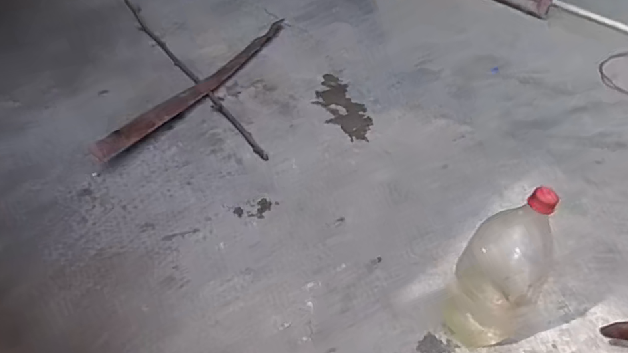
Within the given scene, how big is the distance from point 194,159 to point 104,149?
0.175 m

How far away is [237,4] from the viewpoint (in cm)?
154.9

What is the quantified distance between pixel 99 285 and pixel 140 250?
0.286 feet

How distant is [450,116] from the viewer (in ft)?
3.713

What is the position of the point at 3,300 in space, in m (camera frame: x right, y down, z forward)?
(-0.490, 0.196, 0.751)

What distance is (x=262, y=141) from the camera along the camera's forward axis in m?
1.054

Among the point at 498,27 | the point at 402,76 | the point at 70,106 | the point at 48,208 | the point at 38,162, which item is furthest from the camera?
the point at 498,27

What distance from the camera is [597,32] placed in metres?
1.430

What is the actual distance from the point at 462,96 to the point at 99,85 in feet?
2.939

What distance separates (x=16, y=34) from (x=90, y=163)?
0.701 meters

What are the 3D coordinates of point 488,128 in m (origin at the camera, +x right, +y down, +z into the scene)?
(0.398, -0.109, 1.096)

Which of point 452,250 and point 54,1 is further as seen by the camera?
point 54,1

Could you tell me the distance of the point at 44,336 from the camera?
72.2cm

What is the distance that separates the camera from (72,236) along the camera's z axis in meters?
0.853

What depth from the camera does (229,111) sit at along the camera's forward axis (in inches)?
44.03

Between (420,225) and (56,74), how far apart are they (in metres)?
1.001

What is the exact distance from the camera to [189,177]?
37.82 inches

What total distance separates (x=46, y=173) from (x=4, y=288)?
27.7 centimetres

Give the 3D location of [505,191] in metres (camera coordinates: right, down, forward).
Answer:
(0.390, 0.030, 0.975)

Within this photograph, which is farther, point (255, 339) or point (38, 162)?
point (38, 162)

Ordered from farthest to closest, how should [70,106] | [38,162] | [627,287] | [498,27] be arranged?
[498,27], [70,106], [38,162], [627,287]

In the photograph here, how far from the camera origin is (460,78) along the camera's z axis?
1286 mm
